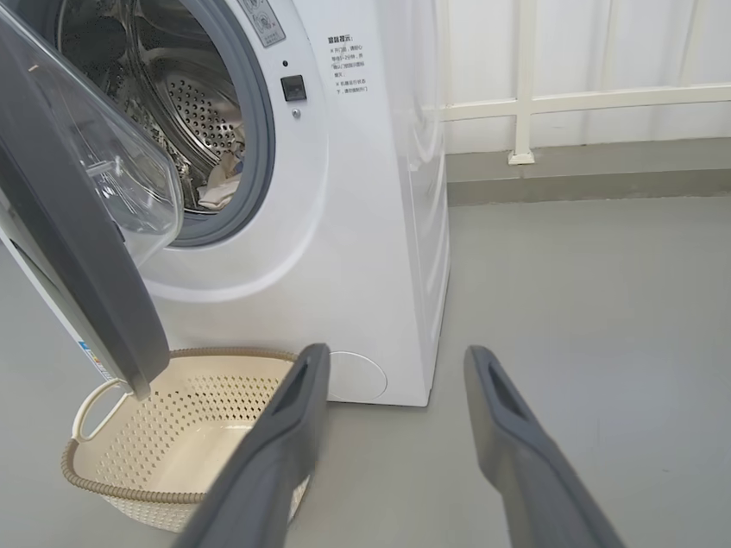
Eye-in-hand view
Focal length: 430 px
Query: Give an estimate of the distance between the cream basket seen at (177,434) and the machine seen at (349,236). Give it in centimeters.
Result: 43.1
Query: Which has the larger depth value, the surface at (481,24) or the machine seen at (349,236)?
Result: surface at (481,24)
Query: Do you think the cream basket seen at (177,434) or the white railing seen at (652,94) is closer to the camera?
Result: cream basket
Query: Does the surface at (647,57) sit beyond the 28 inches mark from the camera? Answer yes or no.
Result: yes
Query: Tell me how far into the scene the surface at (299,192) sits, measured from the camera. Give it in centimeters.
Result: 46.5
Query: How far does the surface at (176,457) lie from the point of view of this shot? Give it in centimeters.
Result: 62.6
